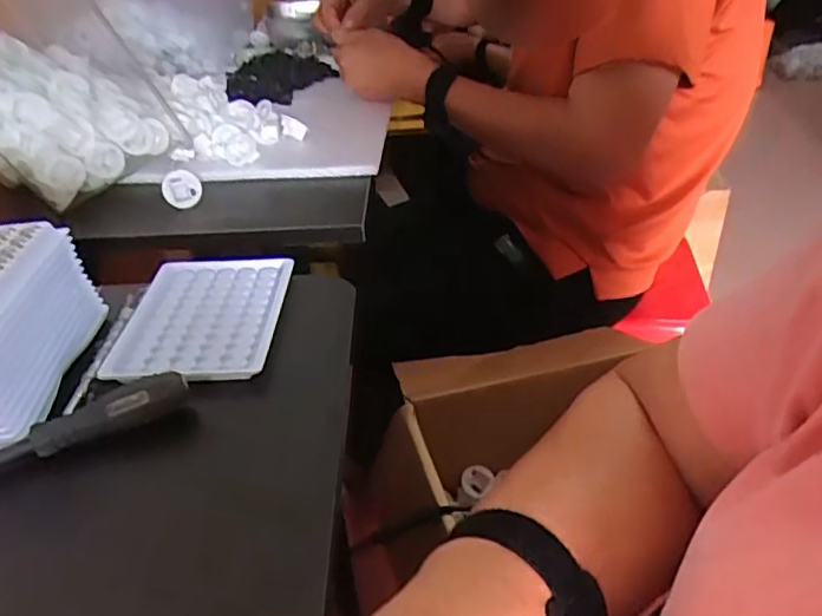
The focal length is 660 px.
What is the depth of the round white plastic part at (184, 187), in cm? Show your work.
Edges: (161, 189), (202, 189)
Actual span ≈ 3.6 cm
Span in pixels = 202 − 161 = 41 px
Distance from the camera = focal length × actual span ÷ span in pixels = 660 × 3.6 ÷ 41 = 58.0 cm
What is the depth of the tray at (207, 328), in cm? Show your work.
Edges: (96, 377), (293, 261)
Actual span ≈ 15.0 cm
Span in pixels = √((293 − 96)² + (377 − 261)²) = 229 px
Distance from the camera = focal length × actual span ÷ span in pixels = 660 × 15.0 ÷ 229 = 43.2 cm
